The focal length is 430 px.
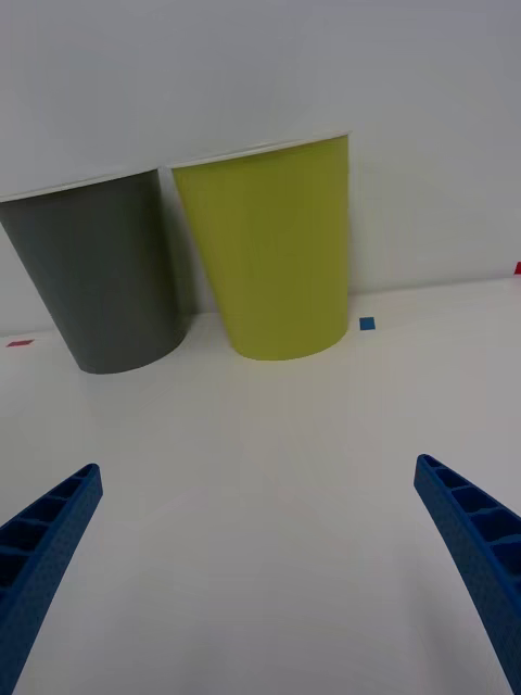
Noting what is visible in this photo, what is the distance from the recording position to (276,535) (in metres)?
0.288

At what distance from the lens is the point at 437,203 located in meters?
0.575

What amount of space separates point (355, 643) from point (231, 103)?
0.565 meters

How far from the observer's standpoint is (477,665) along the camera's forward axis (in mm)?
203

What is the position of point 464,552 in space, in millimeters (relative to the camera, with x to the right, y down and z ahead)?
(55, 55, 113)

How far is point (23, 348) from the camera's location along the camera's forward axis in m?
0.690

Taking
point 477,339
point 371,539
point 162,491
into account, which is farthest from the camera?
point 477,339

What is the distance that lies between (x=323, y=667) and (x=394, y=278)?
527 mm

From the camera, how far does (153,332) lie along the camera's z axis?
54.9 centimetres

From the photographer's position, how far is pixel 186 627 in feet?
0.795

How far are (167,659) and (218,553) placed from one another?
67mm

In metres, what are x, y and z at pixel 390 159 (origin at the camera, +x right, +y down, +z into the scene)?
(0.171, -0.247, 0.552)

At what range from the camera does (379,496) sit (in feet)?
0.990

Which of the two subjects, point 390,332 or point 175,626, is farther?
point 390,332

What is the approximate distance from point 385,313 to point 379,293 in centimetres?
7.2

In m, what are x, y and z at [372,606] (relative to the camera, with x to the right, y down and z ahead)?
(0.063, 0.144, 0.235)

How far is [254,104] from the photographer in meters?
0.531

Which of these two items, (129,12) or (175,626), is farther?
(129,12)

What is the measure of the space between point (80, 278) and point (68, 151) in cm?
22.2

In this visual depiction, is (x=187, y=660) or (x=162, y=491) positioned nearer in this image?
(x=187, y=660)

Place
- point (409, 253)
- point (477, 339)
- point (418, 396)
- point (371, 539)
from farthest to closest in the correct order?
point (409, 253) → point (477, 339) → point (418, 396) → point (371, 539)

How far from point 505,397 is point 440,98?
0.375 meters

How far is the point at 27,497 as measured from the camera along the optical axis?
36.3 cm
